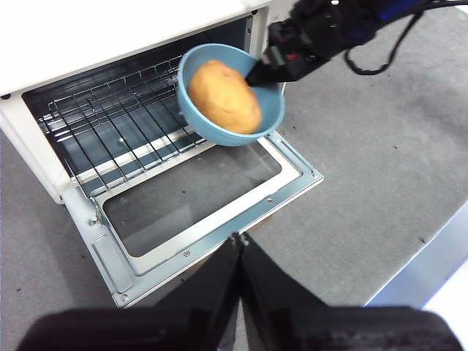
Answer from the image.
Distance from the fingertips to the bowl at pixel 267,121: 12 inches.
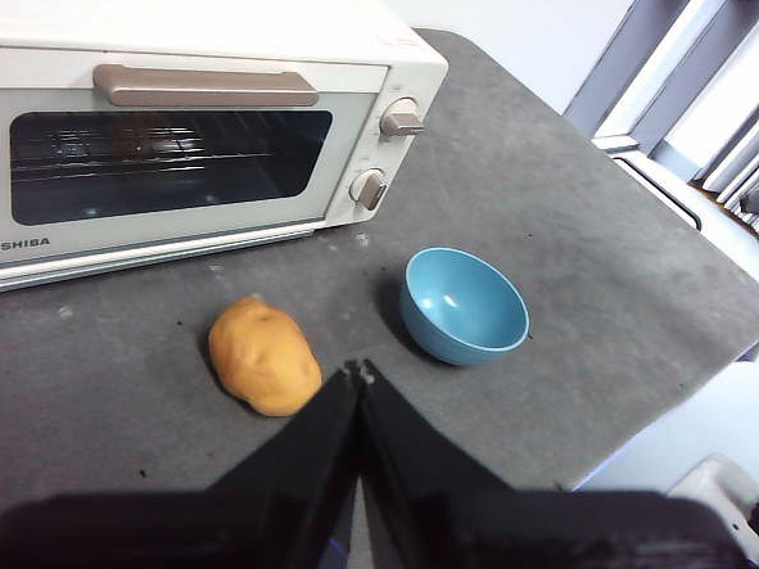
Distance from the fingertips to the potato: 11 inches.
